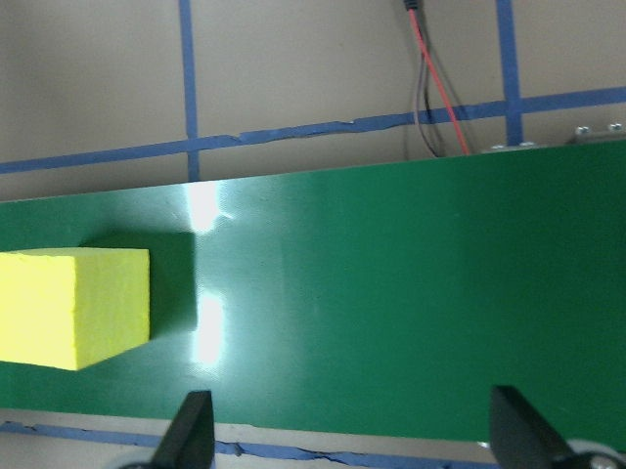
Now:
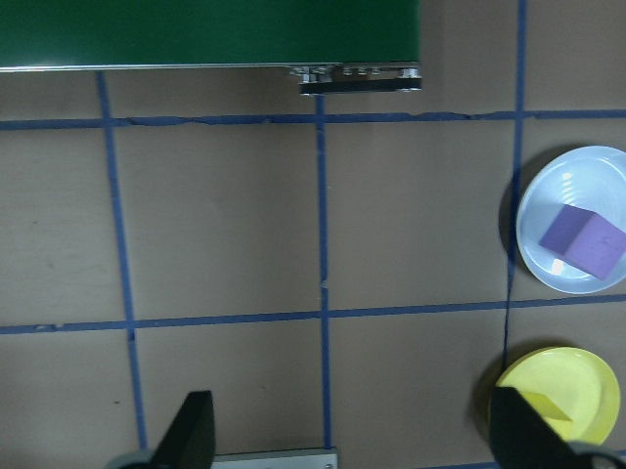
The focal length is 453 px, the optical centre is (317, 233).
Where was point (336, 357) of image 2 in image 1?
out of view
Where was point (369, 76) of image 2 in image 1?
out of view
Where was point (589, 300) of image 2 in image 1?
out of view
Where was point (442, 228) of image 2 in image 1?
out of view
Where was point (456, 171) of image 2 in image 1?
out of view
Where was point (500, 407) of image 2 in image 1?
on the gripper
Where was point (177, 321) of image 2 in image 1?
out of view
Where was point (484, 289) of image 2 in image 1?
out of view
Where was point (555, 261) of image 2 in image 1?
out of view
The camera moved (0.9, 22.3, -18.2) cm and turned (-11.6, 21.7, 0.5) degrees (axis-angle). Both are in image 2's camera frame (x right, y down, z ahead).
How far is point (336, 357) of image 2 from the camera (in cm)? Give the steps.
Match in image 1: out of view, so can't triangulate
Estimated depth ≈ 59.2 cm
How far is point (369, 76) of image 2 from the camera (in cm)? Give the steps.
Match in image 1: out of view, so can't triangulate
Estimated depth ≈ 47.2 cm
